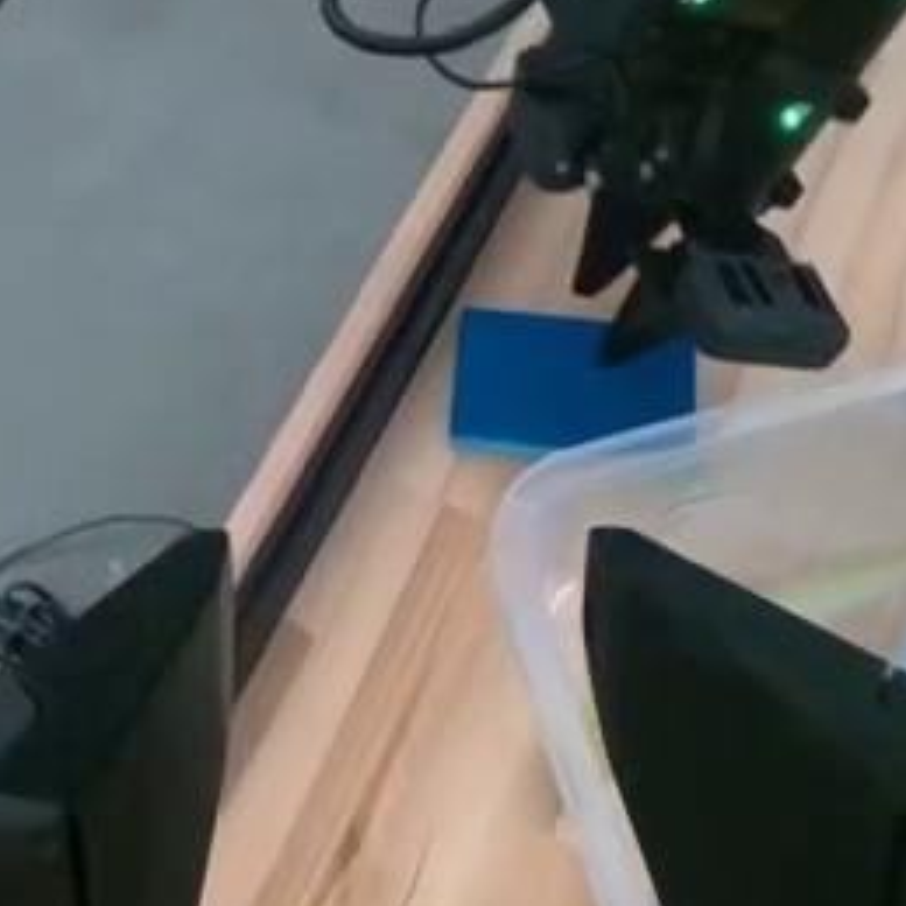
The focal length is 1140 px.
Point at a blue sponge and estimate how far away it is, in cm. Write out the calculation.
Pixel: (540, 400)
Edge pixels: (457, 378), (693, 401)
Apparent size = √((693 - 457)² + (401 - 378)²) = 237 px
True size ≈ 10.3 cm
Distance from the camera = focal length · true size / apparent size = 1140 · 10.3 / 237 = 49.5 cm
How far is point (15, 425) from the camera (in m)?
1.46
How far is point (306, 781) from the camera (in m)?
0.44
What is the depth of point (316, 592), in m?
0.48
